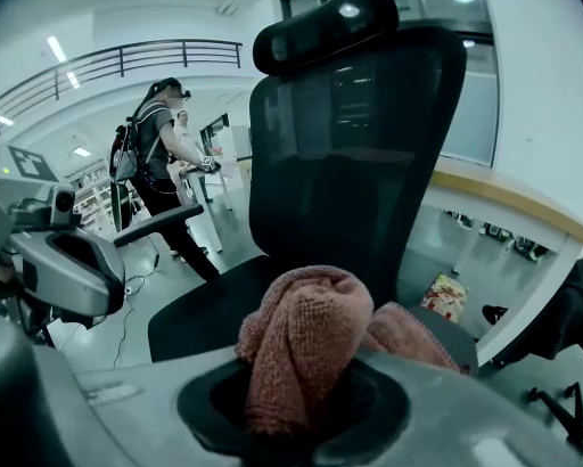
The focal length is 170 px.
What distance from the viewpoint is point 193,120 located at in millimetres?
4551

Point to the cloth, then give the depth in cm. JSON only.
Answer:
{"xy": [308, 335], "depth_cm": 7.0}

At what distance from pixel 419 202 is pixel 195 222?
270.2 cm

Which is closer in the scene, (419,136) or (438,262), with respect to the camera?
(419,136)

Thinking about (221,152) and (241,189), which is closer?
(221,152)

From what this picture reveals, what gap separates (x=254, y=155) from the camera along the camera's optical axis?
47.8 centimetres

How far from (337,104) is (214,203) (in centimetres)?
331.0

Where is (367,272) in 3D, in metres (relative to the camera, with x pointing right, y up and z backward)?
(0.140, -0.071, -0.296)

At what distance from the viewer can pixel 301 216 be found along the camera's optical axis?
0.390 meters

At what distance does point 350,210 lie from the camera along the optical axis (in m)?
0.301

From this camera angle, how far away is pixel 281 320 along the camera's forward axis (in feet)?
0.249

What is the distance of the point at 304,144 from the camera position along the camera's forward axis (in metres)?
0.349

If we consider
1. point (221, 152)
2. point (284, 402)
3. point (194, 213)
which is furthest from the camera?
point (221, 152)

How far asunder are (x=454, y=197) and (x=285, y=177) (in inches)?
13.72

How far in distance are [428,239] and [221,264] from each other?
185.1cm

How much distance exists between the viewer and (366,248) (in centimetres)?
29.0

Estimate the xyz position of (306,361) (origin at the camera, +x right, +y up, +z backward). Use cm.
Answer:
(0.7, -5.8, -6.6)

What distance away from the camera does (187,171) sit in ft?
3.882
